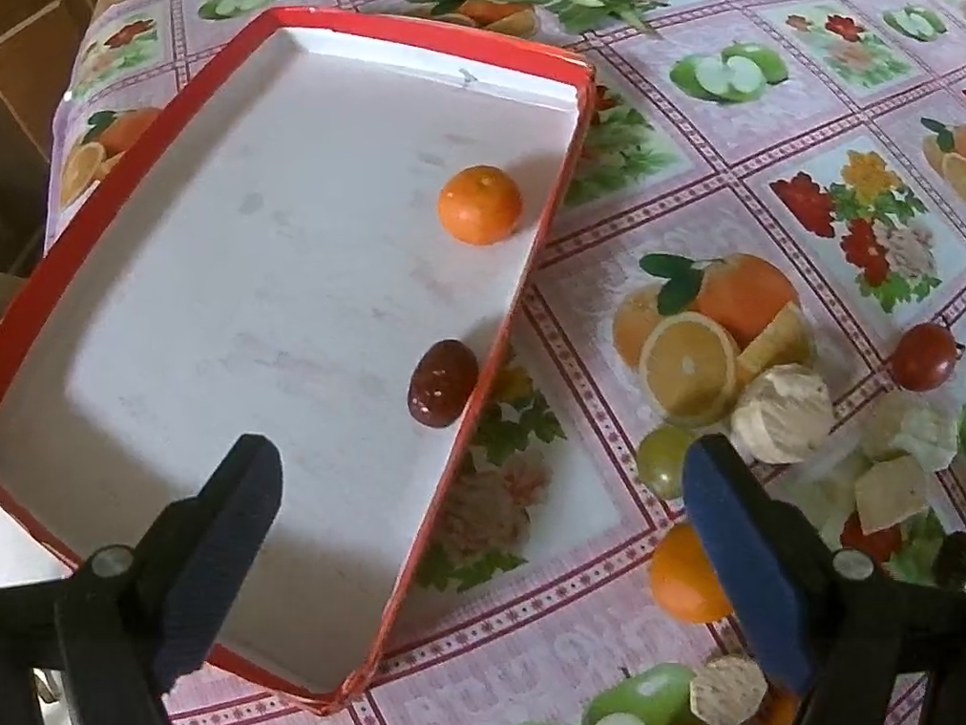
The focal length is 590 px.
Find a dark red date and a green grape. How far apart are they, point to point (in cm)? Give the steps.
Dark red date: pixel (442, 384), depth ≈ 19.4 cm
Green grape: pixel (661, 456), depth ≈ 18.4 cm
Gap in the image plane ≈ 7.7 cm
Depth gap = 19.4 − 18.4 = 1.0 cm
Distance = √(gap in the image plane² + depth gap²) = √(7.7² + 1.0²) = 7.8 cm
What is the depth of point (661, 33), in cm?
33.1
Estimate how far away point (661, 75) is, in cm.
30.8
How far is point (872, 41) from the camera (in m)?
0.34
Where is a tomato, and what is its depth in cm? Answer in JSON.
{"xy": [924, 355], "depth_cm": 18.8}
